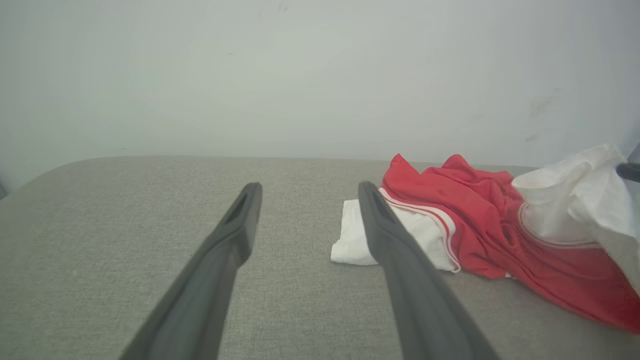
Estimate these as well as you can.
camera to point <102, 194> distance pls
(in mm) Answer in a sentence. In camera coordinates, point <102, 194> has a depth of 314 mm.
Give the pixel coordinates of the garment. <475, 214>
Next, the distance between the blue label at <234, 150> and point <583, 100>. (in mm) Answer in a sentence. This photo doesn't show any blue label.
